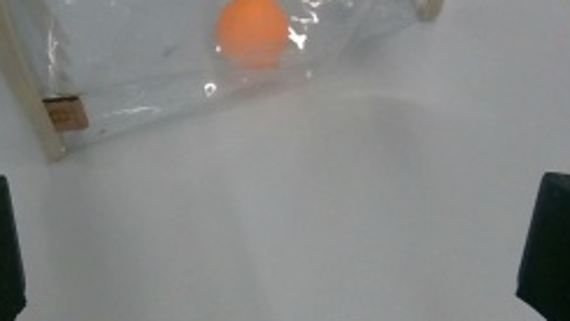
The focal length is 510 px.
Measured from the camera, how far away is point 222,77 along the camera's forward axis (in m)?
0.30

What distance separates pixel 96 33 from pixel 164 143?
8.2 centimetres

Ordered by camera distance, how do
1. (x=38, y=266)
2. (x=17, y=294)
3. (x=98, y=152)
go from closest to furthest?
1. (x=17, y=294)
2. (x=38, y=266)
3. (x=98, y=152)

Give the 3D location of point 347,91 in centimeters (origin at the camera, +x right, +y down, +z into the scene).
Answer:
(3.6, -4.0, 31.0)

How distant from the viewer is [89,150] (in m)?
0.28

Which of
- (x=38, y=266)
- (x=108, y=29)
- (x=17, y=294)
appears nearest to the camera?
(x=17, y=294)

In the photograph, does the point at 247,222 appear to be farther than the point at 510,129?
No

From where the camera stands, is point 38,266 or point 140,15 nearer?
point 38,266

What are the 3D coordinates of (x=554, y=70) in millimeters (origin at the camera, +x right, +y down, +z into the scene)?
(160, -53, 325)

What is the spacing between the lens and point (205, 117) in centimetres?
29.7

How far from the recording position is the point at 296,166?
0.967ft

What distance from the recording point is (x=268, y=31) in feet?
1.03

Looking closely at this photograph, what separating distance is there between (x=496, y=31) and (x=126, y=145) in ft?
0.77

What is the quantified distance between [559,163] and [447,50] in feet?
0.30

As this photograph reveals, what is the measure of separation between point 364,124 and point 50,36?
0.20 m

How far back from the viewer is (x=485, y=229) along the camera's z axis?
0.30 metres

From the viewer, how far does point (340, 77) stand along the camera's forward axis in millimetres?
312

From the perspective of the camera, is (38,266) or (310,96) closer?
(38,266)

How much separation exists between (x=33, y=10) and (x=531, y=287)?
31.5cm

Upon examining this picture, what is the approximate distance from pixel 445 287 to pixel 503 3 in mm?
179

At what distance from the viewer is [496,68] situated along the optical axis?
0.32m

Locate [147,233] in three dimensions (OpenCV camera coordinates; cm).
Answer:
(-7.7, 4.1, 27.6)

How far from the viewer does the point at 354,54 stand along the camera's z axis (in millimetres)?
316
